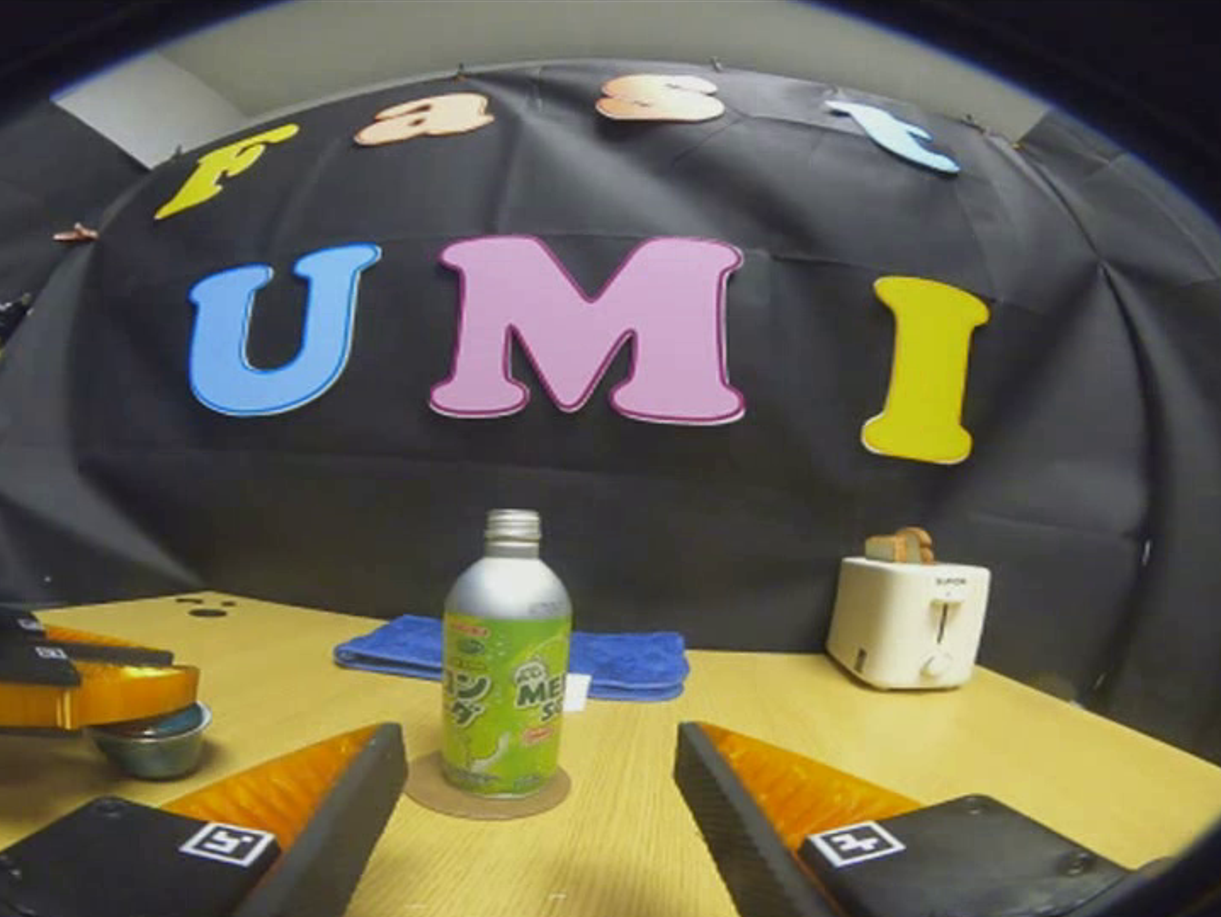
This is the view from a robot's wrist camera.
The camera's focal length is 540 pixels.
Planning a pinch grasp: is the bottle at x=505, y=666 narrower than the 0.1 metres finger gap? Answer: yep
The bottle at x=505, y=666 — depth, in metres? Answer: 0.250 metres
